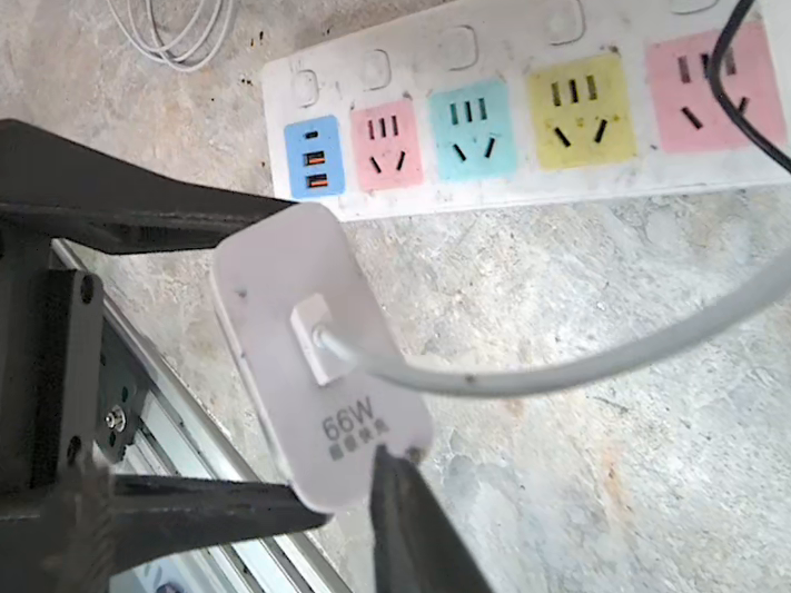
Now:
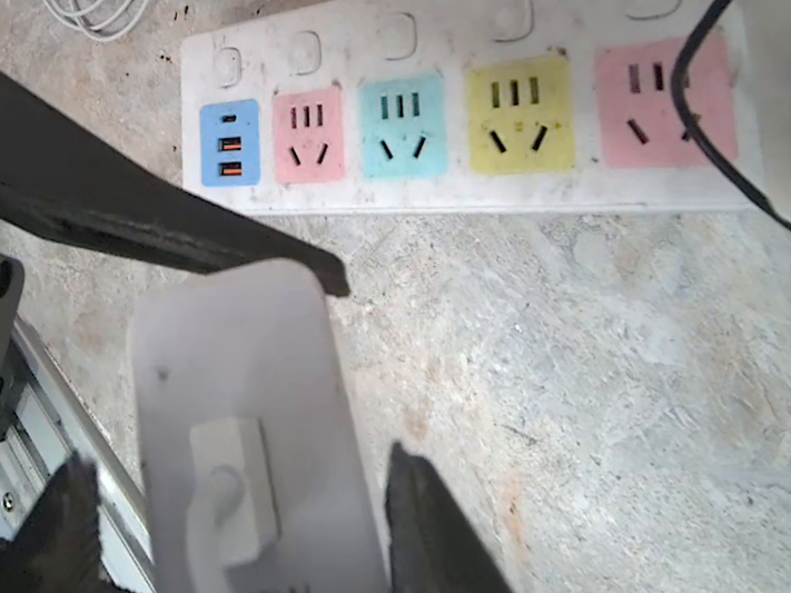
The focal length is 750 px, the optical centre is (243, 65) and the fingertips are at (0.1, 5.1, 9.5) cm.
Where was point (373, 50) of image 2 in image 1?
[438, 62]
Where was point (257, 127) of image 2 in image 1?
[338, 141]
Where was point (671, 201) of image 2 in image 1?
[728, 180]
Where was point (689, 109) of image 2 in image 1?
[729, 98]
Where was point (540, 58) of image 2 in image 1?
[594, 57]
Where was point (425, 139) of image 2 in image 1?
[494, 140]
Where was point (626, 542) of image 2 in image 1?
[722, 497]
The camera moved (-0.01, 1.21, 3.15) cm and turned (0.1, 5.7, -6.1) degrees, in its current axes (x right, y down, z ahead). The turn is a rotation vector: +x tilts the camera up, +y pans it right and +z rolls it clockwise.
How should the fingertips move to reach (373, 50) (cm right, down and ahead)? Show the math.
Same point in image 1: (438, 62)
Lens distortion: small
Corrected for the turn = (438, 62) rotated by (-0.1, -5.7, 6.1) degrees = (359, 80)
Parallax in y = 80 - 50 = 30 px
Pixels from centre = 80 - 65 = 15 px
Depth = (focal length × move down - pixels from centre × move ahead) / parallax = (750 × 1.21 - 15 × 3.15) / 30 = (907.5 - 47.25) / 30 = 860.25 / 30 = 28.7 cm
Right of the camera = (x - centre x) × depth / focal length = (373 - 243) × 28.7 / 750 = 5.0 cm
Down from the camera = (y - centre y) × depth / focal length = (50 - 65) × 28.7 / 750 = -0.6 cm
From the fingertips = (right, down, depth) - fingertips = (5.0, -0.6, 28.7) - (0.1, 5.1, 9.5) = (4.9, -5.7, 19.2) cm
Would closing now pinch that exact spot? no
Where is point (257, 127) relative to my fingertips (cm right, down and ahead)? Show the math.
Same point in image 1: (338, 141)
Lens distortion: small
Corrected for the turn = (338, 141) rotated by (-0.1, -5.7, 6.1) degrees = (254, 147)
Parallax in y = 147 - 127 = 20 px
Pixels from centre = 147 - 65 = 82 px
Depth = (focal length × move down - pixels from centre × move ahead) / parallax = (750 × 1.21 - 82 × 3.15) / 20 = (907.5 - 258.3) / 20 = 649.2 / 20 = 32.5 cm
Right of the camera ≈ 0.6 cm
Down from the camera ≈ 2.5 cm
From the fingertips = (right, down, depth) - fingertips = (0.6, 2.5, 32.5) - (0.1, 5.1, 9.5) = (0.5, -2.6, 23.0) cm
Would closing now pinch that exact spot? no
